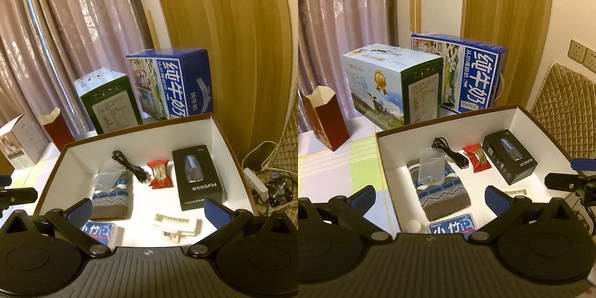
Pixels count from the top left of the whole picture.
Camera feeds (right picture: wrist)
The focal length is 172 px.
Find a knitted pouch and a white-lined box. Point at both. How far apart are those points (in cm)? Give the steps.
Knitted pouch: at (439, 190), depth ≈ 31.9 cm
White-lined box: at (515, 117), depth ≈ 40.2 cm
Gap in the image plane ≈ 25.8 cm
Depth gap = 40.2 - 31.9 = 8.3 cm
Straight-line distance = sqrt(gap in the image plane^2 + depth gap^2) = sqrt(25.8^2 + 8.3^2) = 27.1 cm
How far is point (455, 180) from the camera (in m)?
0.334
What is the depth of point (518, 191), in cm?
32.6
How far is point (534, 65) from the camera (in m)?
0.670
